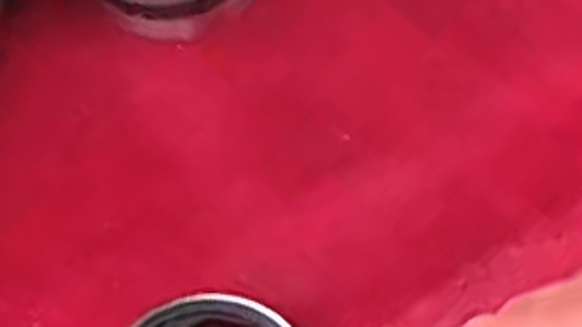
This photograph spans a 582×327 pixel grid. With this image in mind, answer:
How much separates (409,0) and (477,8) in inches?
1.02

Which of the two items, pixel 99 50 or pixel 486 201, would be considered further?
pixel 99 50

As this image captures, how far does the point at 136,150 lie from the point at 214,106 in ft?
0.11

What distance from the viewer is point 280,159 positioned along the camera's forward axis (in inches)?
15.60

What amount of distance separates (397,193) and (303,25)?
7.8 cm

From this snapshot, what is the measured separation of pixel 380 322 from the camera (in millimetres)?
364

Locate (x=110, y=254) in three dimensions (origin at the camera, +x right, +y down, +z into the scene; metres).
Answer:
(-0.062, 0.031, 0.380)

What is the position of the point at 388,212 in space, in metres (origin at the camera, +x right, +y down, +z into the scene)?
(0.034, 0.017, 0.385)

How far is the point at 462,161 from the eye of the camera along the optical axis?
0.39 meters

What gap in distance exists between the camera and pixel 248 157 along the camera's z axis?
0.40 meters

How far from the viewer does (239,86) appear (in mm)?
411

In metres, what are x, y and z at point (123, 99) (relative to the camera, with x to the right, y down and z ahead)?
(-0.062, -0.024, 0.411)

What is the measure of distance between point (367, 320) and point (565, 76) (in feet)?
0.39

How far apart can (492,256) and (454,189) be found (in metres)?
0.03

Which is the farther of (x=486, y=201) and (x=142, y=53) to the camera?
(x=142, y=53)

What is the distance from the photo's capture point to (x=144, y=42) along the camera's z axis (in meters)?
0.42

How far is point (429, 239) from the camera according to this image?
0.38 metres

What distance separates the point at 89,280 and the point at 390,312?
0.339 feet

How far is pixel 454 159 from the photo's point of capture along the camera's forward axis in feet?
1.28

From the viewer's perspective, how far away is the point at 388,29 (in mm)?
413
